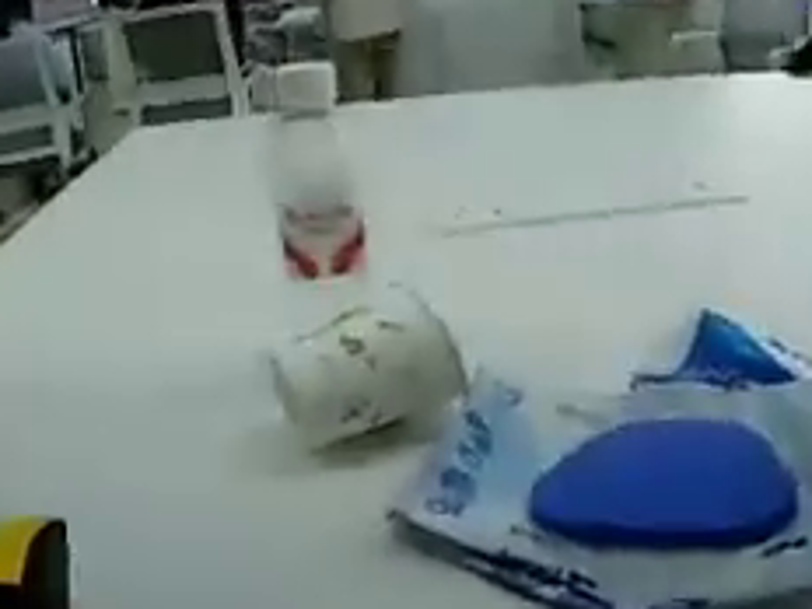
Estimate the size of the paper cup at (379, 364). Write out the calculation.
Real size ≈ 8.6 cm
Endpoints: (285, 412), (445, 332)
Apparent size = √((445 − 285)² + (412 − 332)²) = 179 px
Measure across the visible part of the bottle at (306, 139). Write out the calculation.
Real size ≈ 11.4 cm
Endpoints: (294, 63), (329, 274)
Apparent size = √((329 − 294)² + (274 − 63)²) = 214 px
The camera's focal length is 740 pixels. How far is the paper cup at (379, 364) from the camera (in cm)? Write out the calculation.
Depth = focal length × real size ÷ apparent size = 740 × 8.6 ÷ 179 = 35.6 cm
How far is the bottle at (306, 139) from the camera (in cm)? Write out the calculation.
Depth = focal length × real size ÷ apparent size = 740 × 11.4 ÷ 214 = 39.4 cm
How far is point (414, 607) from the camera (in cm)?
25.4
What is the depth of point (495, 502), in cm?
29.7
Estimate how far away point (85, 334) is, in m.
0.484
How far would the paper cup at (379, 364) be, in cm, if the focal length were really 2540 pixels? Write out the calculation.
Depth = focal length × real size ÷ apparent size = 2540 × 8.6 ÷ 179 = 122.0 cm
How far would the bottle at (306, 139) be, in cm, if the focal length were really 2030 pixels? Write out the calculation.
Depth = focal length × real size ÷ apparent size = 2030 × 11.4 ÷ 214 = 108.1 cm
